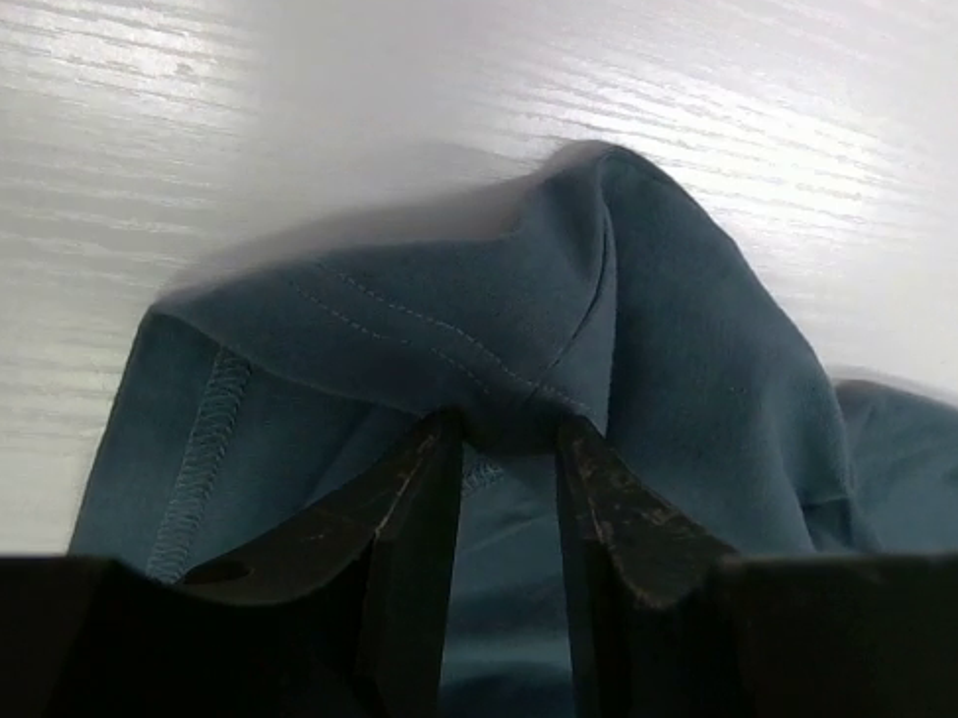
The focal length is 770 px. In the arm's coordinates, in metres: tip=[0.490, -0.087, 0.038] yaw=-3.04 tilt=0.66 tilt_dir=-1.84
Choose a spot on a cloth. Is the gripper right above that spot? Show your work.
Cloth: pixel (616, 311)
Where the gripper would land: (506, 427)
Offset right in the picture ≈ 0.023 m
Offset up in the picture ≈ 0.021 m
Picture right, in the arm's axes = (cos(yaw), sin(yaw)) = (cos(-3.04), sin(-3.04)) = (-0.995, -0.101)
Picture up, in the arm's axes = (-sin(yaw), cos(yaw)) = (0.101, -0.995)
Move = offset right × picture right + offset up × picture up = 0.023 × (-0.995, -0.101) + 0.021 × (0.101, -0.995) = (-0.021, -0.023) m
Target = tip + move = (0.490, -0.087) + (-0.021, -0.023) = (0.469, -0.110) m
Length of the move = √((-0.021)² + (-0.023)²) = 0.031 m
Lined up (within 0.02 m)? 0.031 ≥ 0.02, so no
